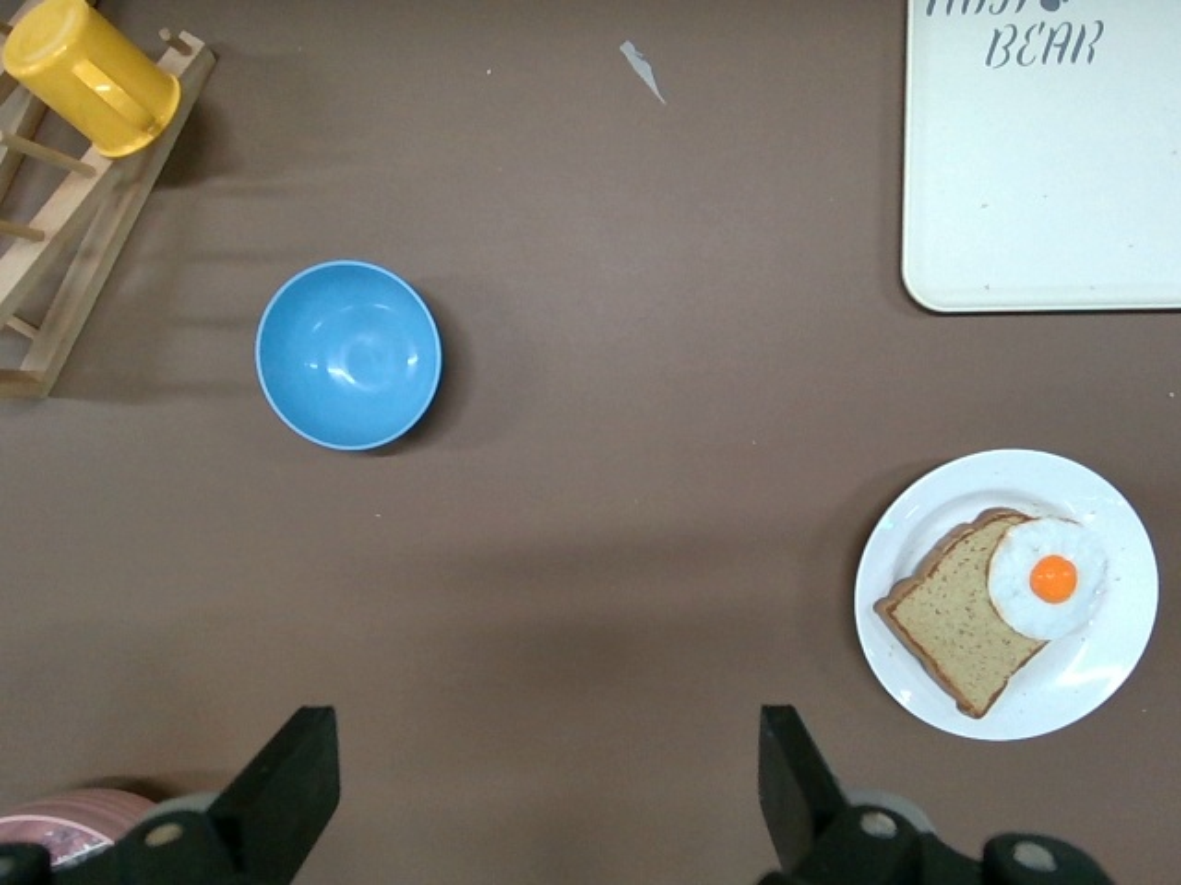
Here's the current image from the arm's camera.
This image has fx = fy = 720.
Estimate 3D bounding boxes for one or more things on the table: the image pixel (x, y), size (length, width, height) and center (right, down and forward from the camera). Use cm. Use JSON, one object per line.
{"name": "white plate", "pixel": [1076, 673], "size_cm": [21.8, 21.5, 2.5], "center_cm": [31.4, 11.5, 53.9]}
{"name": "blue bowl", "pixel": [349, 354], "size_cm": [13.2, 12.7, 4.3], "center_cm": [-17.7, -6.4, 53.8]}

